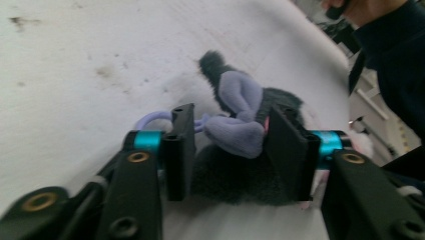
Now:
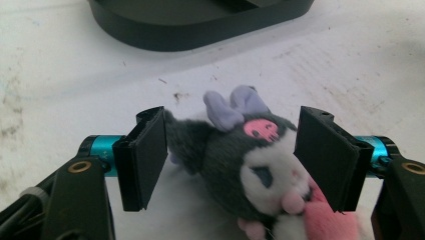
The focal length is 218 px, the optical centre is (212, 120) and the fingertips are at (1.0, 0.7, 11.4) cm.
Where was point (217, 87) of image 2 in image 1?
[84, 17]
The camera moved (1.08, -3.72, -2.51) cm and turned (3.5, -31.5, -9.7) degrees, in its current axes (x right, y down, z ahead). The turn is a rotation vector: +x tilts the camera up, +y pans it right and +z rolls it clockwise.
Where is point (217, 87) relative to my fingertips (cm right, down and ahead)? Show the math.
In image 1: (84, 17)
Lens distortion: small
With the camera's turn undone = (84, 17) rotated by (-3.5, 31.5, 9.7) degrees = (232, 36)
Parallax in y = 36 − 87 = -51 px
Pixels from centre = 36 − 120 = -84 px
Depth = (focal length × move down − pixels from centre × move ahead) ÷ parallax = (218 × (-3.72) − (-84) × (-2.51)) ÷ (-51) = (-810.96 − 210.84) ÷ (-51) = -1021.8 ÷ (-51) = 20.0 cm
Right of the camera = (x − centre x) × depth ÷ focal length = (217 − 212) × 20.0 ÷ 218 = 0.5 cm
Down from the camera = (y − centre y) × depth ÷ focal length = (87 − 120) × 20.0 ÷ 218 = -3.0 cm
From the fingertips = (right, down, depth) − fingertips = (0.5, -3.0, 20.0) − (1.0, 0.7, 11.4) = (-0.5, -3.7, 8.6) cm
Would the fingertips close on that exact spot? no
